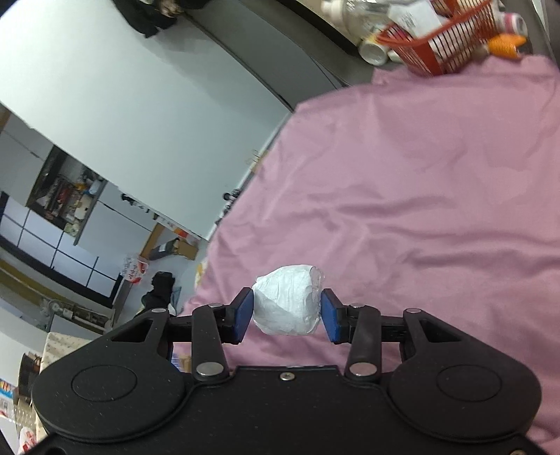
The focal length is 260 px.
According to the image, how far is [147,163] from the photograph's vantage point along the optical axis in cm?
108.9

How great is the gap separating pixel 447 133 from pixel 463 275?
0.485 ft

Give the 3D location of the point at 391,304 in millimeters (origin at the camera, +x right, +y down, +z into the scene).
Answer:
(84, 60, 193)

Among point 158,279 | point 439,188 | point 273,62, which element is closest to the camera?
point 439,188

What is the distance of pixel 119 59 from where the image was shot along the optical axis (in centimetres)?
83.7

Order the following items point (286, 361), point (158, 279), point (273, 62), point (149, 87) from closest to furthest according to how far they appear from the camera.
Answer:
point (286, 361), point (149, 87), point (273, 62), point (158, 279)

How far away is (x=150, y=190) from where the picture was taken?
3.723 feet

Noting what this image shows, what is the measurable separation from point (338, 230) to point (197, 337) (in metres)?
0.219

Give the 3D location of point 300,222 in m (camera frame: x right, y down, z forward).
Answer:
(0.016, -0.010, 0.317)

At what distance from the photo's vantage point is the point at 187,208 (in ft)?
4.160

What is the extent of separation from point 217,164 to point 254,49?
634 mm

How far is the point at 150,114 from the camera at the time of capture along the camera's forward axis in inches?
40.53

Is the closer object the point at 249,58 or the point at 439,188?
the point at 439,188

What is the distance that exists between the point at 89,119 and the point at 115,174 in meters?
0.307

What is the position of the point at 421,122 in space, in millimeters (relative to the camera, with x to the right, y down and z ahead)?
(149, -120, 245)

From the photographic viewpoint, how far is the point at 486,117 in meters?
0.187

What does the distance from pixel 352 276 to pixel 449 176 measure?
0.131 m

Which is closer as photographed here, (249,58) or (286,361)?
(286,361)

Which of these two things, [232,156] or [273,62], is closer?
[273,62]

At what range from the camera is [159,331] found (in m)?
0.072

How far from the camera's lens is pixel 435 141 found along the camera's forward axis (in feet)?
0.735

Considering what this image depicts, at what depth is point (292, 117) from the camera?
0.473m

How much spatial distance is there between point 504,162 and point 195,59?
4.513 feet
